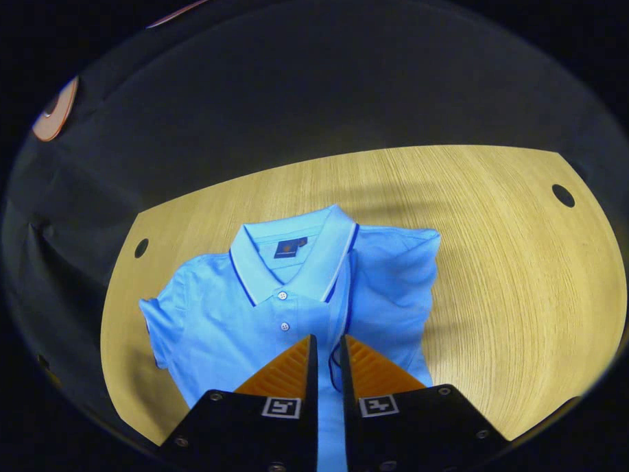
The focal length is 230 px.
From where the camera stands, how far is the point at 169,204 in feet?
1.34

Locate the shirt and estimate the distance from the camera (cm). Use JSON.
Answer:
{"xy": [237, 322], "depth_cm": 22.1}

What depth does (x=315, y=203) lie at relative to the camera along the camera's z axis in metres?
0.29

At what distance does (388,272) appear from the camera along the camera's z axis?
203 millimetres

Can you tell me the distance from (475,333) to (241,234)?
29.8cm

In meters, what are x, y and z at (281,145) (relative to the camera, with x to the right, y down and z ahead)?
(-0.050, -0.154, 0.303)

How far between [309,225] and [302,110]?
16.9 cm

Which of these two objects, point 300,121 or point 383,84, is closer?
point 383,84

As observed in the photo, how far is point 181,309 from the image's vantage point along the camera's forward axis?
249 millimetres

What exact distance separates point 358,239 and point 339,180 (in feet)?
0.37

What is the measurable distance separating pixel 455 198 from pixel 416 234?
0.288ft

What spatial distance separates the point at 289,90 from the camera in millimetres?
203

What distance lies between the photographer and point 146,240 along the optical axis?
36.9 centimetres

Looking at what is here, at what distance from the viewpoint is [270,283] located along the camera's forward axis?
23.5 cm

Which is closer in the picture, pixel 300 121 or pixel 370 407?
pixel 370 407

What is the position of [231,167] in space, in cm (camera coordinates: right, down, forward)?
(-14.2, -13.5, 34.2)

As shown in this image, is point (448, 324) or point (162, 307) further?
point (162, 307)

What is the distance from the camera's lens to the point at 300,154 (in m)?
0.33
